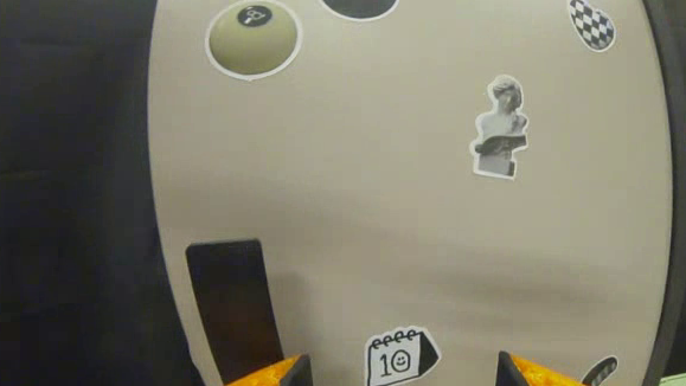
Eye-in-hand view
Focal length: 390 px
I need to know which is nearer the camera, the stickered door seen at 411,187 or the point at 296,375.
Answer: the point at 296,375
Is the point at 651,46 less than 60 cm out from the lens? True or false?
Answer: true
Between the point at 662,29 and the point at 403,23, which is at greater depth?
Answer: the point at 662,29
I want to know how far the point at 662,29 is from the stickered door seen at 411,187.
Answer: about 30.1 cm
